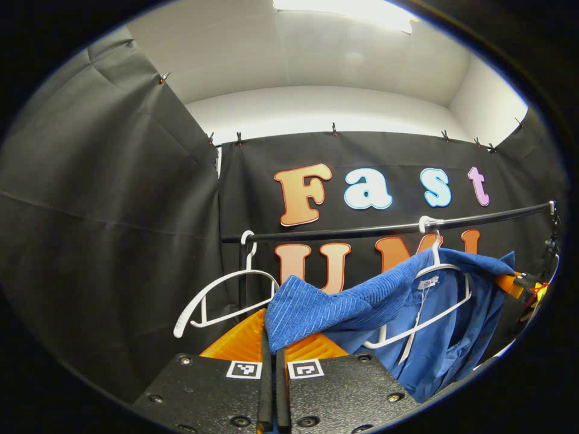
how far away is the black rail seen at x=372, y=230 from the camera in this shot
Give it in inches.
11.7 in.
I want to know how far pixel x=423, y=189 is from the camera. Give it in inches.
Around 31.0 in.
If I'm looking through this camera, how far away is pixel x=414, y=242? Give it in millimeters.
About 718 mm.
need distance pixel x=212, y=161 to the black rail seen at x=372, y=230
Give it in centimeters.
About 99.2 cm apart.
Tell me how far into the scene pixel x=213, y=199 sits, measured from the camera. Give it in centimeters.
I'd say 89.7 cm.
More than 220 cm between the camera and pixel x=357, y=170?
No.
